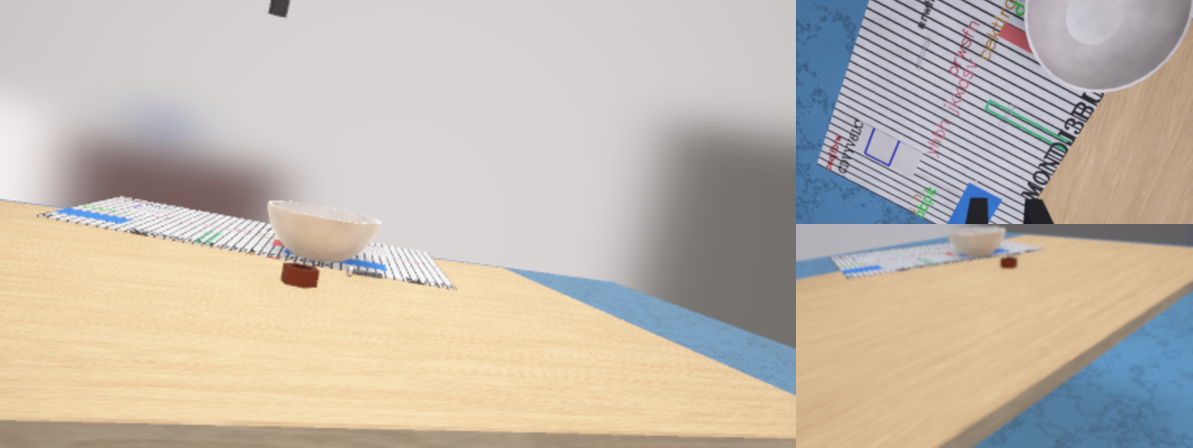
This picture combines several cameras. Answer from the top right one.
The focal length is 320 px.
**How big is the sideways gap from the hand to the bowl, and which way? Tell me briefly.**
5.5 inches right, approximately.

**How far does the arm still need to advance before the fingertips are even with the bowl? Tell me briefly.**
Approximately 12.3 inches.

